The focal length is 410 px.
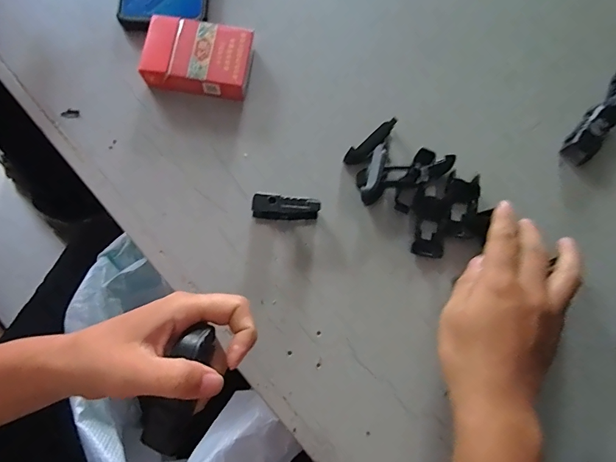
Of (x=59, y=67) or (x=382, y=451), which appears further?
(x=59, y=67)

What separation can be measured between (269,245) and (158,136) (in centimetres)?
13.1

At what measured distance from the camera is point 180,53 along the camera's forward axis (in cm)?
33.1

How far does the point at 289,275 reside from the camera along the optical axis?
320mm

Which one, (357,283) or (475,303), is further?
(357,283)

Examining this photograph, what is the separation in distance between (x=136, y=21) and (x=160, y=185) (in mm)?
156

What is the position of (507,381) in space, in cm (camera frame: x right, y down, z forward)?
(11.9, 9.1, 25.5)

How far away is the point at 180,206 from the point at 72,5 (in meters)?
0.223

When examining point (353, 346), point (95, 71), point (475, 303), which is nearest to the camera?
point (475, 303)

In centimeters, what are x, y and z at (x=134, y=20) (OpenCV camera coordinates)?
(-15.6, -18.8, 35.3)

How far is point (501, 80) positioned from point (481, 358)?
0.262 metres

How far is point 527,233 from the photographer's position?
12.27 inches

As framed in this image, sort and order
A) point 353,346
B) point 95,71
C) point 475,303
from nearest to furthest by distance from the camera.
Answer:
point 475,303, point 353,346, point 95,71

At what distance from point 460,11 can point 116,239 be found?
0.438m

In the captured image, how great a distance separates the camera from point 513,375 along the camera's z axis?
0.258 meters

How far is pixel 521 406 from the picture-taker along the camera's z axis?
253 mm

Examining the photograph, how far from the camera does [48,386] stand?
23.4cm

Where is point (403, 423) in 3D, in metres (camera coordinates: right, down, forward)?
(0.067, 0.139, 0.299)

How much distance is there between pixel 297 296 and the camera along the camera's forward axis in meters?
0.317

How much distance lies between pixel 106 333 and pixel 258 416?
0.200 m

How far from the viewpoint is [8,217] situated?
826mm

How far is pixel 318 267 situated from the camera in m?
0.323

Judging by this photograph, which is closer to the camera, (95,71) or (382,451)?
(382,451)
